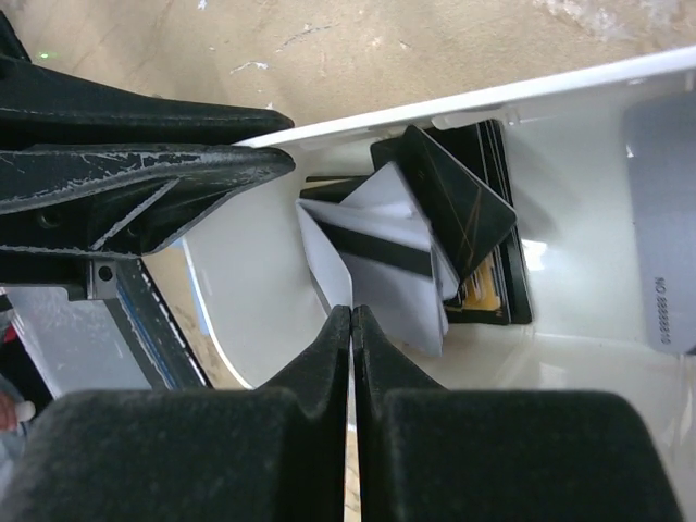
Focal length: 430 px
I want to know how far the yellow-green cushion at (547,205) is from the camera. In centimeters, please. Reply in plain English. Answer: There isn't a yellow-green cushion in this view.
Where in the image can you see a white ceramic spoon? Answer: I don't see a white ceramic spoon.
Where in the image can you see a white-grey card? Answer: (327,258)
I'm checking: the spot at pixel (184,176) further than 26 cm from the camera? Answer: No.
